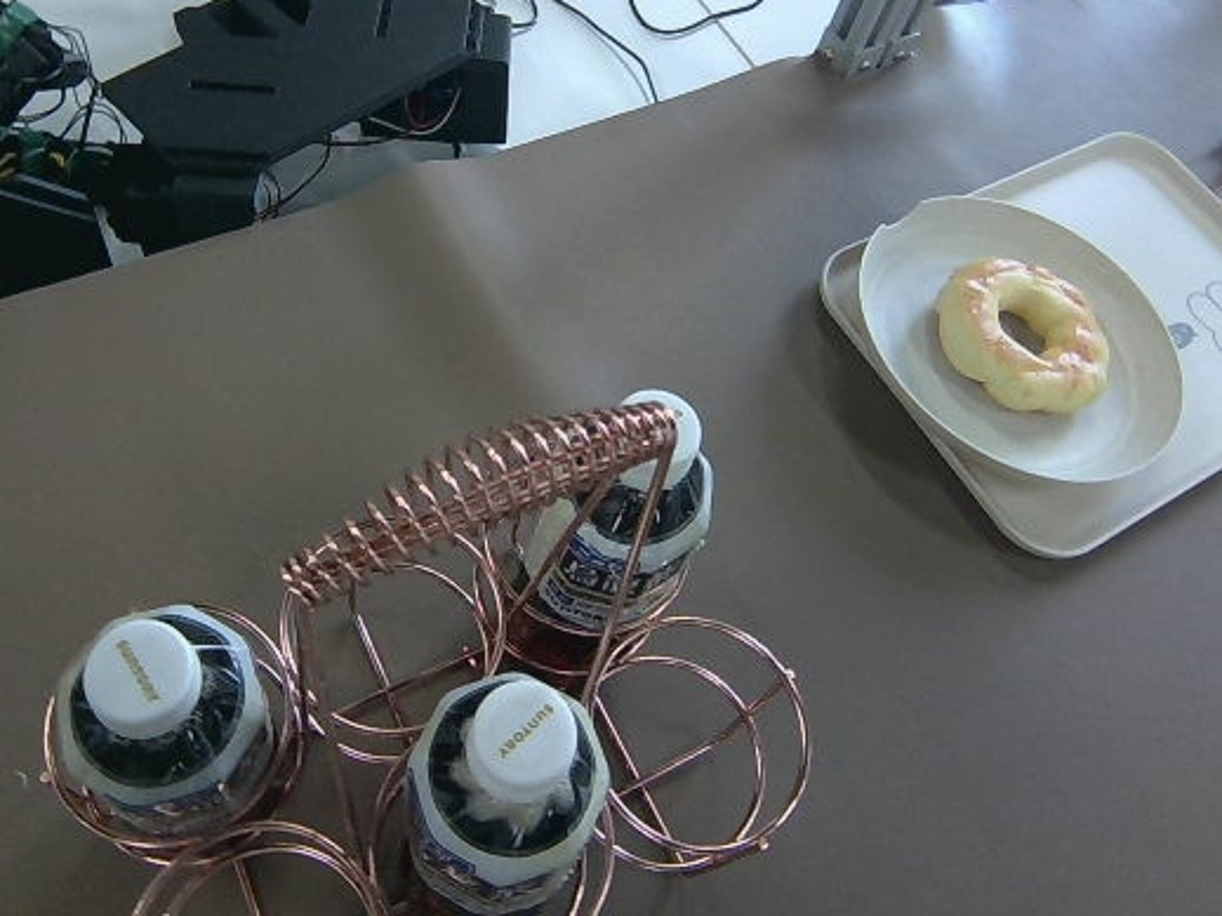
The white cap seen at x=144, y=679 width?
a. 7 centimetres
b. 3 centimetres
b
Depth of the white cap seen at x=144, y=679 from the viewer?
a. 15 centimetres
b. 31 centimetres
b
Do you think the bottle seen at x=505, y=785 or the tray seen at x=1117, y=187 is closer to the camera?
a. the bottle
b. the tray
a
